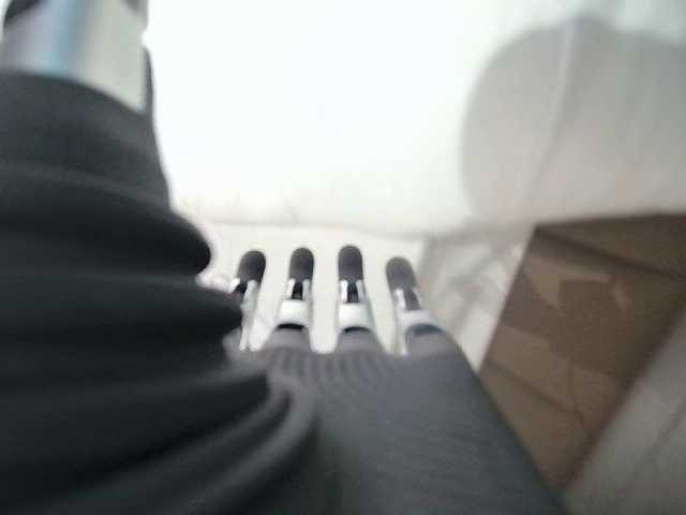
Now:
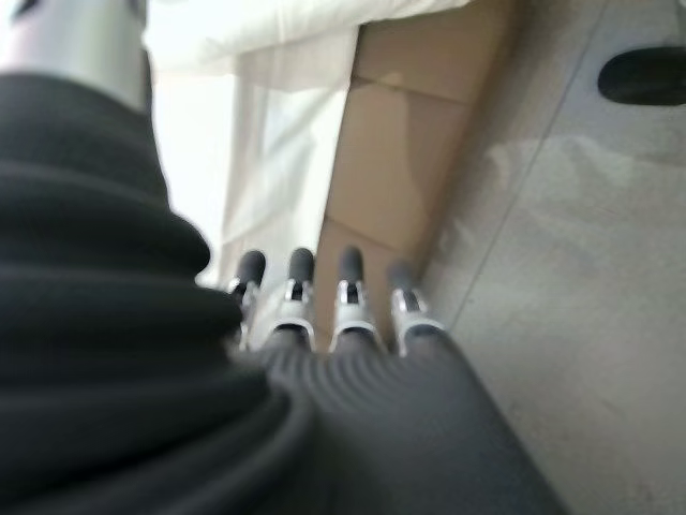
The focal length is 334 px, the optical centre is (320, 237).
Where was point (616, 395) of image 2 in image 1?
out of view
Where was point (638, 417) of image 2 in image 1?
out of view
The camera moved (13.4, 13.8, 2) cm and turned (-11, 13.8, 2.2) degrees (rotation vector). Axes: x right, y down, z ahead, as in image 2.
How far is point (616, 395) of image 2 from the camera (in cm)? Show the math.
Same point in image 1: out of view, so can't triangulate
Depth: about 47.8 cm
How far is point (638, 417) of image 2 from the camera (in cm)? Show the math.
Same point in image 1: out of view, so can't triangulate
Depth: about 46.6 cm
